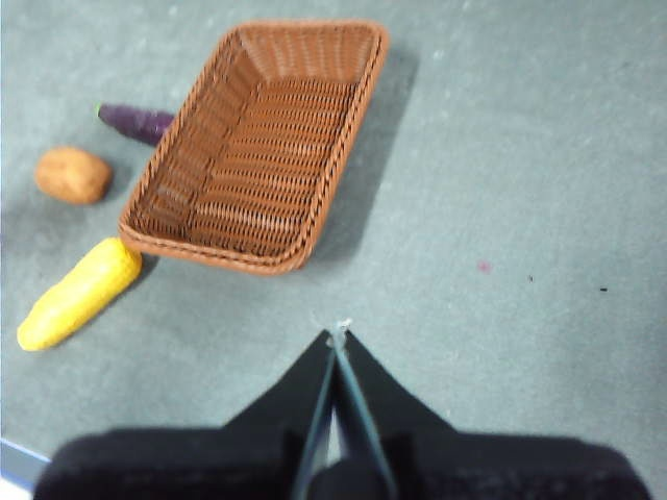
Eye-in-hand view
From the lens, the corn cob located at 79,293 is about 43.3 centimetres away.
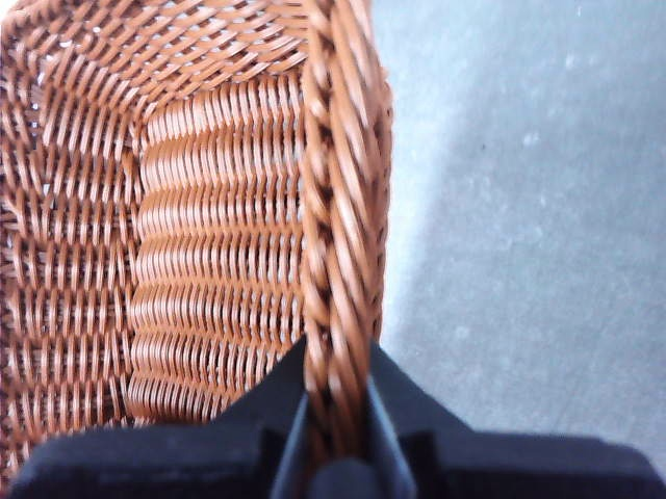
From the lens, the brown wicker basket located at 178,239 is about 23.6 centimetres away.
